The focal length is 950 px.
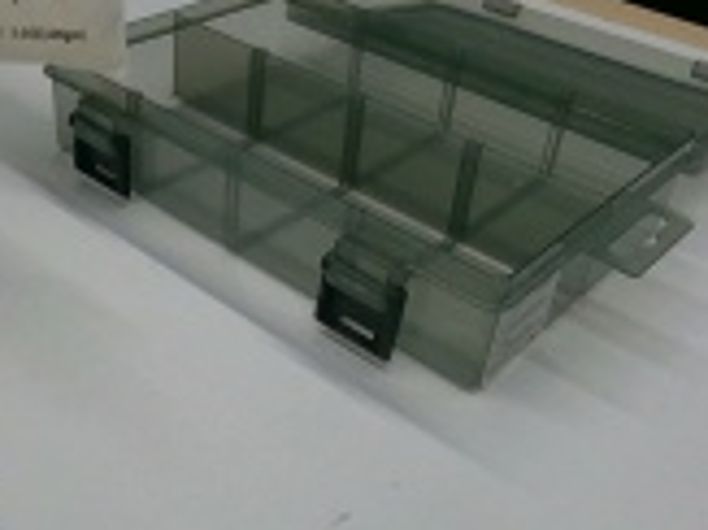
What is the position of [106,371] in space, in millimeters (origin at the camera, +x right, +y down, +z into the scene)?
(-71, 30, 262)

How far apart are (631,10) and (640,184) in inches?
13.21

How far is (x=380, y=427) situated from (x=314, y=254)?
0.200ft

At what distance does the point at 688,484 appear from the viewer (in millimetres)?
254

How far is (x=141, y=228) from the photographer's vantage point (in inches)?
12.72

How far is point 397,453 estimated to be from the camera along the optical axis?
9.87 inches

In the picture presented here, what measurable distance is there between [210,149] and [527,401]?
12.2 centimetres

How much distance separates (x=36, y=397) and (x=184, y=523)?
60 mm

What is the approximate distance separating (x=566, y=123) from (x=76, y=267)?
0.623 feet

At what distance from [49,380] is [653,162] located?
0.735 ft

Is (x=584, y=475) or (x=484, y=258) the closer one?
(x=584, y=475)

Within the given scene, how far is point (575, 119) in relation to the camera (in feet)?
1.192

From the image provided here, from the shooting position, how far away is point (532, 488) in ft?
0.808

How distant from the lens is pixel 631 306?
1.043 feet

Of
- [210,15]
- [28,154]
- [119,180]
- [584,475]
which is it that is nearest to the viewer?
[584,475]

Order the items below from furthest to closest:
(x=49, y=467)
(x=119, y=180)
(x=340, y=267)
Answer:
1. (x=119, y=180)
2. (x=340, y=267)
3. (x=49, y=467)

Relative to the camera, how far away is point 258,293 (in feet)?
0.984

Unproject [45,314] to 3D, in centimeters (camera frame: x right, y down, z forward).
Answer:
(-9.4, 1.5, 27.9)

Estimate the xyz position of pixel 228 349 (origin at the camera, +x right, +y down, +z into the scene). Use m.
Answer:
(-0.038, 0.025, 0.276)

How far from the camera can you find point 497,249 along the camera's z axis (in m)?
0.326

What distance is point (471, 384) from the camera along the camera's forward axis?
0.273m

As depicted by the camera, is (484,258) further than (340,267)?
Yes

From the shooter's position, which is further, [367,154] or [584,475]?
[367,154]
